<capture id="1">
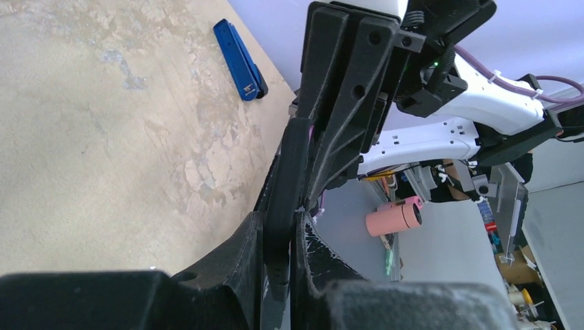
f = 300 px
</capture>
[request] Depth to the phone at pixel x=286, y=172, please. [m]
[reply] 0.13
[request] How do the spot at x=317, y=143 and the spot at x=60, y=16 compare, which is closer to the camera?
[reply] spot at x=317, y=143
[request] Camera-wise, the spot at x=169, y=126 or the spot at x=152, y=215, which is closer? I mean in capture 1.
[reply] spot at x=152, y=215
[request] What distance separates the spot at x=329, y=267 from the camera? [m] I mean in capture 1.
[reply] 0.08
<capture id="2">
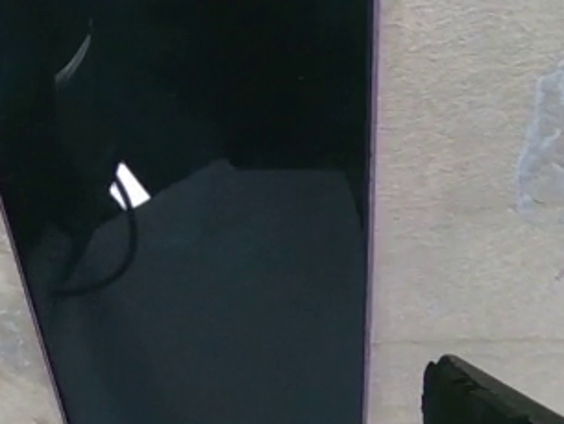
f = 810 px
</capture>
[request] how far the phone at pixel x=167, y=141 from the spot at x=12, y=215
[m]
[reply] 0.04
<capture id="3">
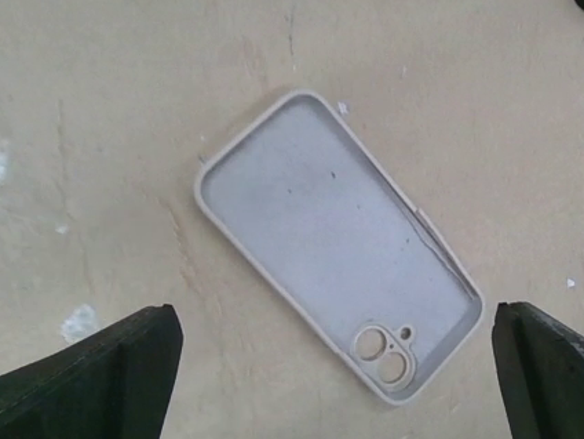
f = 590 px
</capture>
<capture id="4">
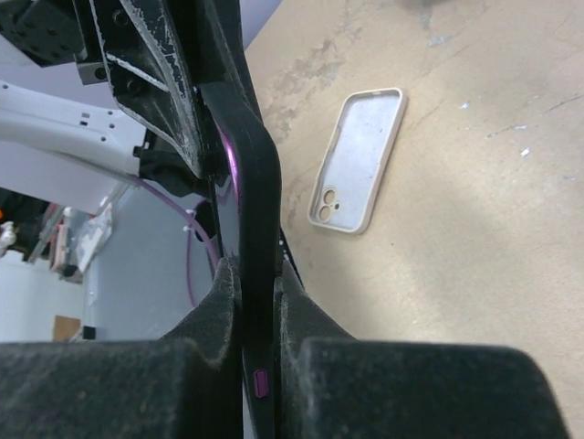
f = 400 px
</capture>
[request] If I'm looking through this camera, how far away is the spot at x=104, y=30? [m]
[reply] 0.17
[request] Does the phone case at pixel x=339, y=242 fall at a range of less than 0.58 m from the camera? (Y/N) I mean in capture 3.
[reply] Y
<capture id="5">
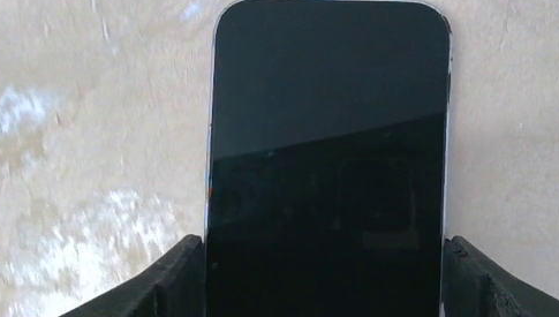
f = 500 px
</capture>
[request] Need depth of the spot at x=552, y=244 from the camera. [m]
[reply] 0.14
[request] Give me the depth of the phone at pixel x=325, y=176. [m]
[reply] 0.15
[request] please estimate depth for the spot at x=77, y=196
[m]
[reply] 0.17
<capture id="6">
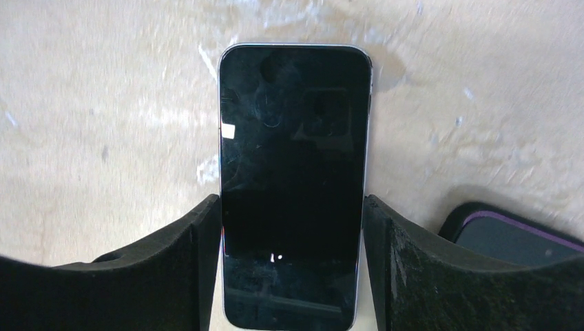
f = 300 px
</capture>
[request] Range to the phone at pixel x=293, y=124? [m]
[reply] 0.14
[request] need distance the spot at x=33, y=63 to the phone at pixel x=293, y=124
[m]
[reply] 0.14
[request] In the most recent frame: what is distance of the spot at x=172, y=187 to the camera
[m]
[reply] 0.16
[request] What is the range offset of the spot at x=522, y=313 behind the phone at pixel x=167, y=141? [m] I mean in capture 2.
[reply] 0.04
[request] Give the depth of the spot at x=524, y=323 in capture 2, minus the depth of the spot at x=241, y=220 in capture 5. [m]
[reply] 0.03
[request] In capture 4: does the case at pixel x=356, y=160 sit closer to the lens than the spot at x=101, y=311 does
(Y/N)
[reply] Y
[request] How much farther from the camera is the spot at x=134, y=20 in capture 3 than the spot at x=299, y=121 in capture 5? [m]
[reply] 0.11
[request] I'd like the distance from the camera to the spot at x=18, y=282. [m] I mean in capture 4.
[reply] 2.49
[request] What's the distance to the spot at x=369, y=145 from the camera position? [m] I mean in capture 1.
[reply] 0.23
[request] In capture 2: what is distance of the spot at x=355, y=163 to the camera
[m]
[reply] 0.15
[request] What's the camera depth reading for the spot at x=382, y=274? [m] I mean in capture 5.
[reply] 0.15
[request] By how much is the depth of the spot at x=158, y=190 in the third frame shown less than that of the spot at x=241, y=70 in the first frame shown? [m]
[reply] 0.27
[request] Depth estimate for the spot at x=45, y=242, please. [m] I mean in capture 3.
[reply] 0.26
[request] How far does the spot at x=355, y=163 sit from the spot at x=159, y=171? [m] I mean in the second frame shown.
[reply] 0.04
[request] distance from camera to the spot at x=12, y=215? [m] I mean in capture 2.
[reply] 0.15
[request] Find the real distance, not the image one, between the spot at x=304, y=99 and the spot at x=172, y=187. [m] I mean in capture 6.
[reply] 0.08
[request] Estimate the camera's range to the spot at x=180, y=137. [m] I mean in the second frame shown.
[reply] 0.15
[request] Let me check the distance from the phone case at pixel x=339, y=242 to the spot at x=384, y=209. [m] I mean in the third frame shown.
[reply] 0.03
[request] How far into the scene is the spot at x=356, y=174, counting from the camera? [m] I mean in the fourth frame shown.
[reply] 0.41
